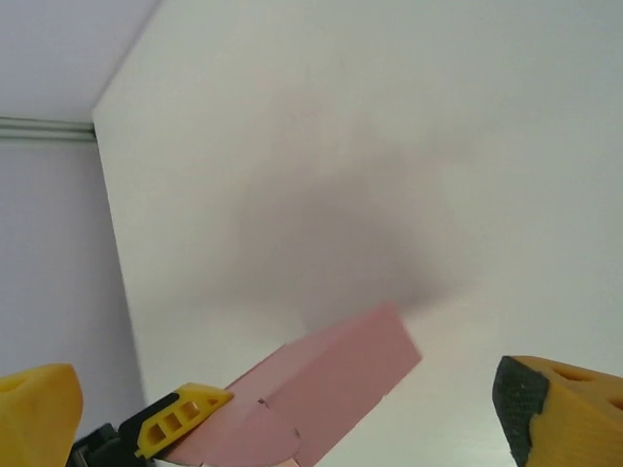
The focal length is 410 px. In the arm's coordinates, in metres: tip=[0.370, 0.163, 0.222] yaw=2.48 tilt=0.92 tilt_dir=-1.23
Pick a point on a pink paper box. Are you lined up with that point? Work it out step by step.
Pink paper box: pixel (307, 394)
Going straight down, the gripper lands at: (556, 282)
Gap right in the picture ~ -0.084 m
Gap up in the picture ~ -0.055 m
Picture right, in the arm's axes = (cos(yaw), sin(yaw)) = (cos(2.48), sin(2.48)) = (-0.789, 0.614)
Picture up, in the arm's axes = (-sin(yaw), cos(yaw)) = (-0.614, -0.789)
Move = gap right * picture right + gap up * picture up = -0.084 * (-0.789, 0.614) + (-0.055) * (-0.614, -0.789) = (0.100, -0.008) m
New position = tip + move = (0.370, 0.163) + (0.100, -0.008) = (0.470, 0.155) m
Distance to move = sqrt(0.100**2 + (-0.008)**2) = 0.100 m
Lined up (within 0.02 m)? 0.100 >= 0.02, so no
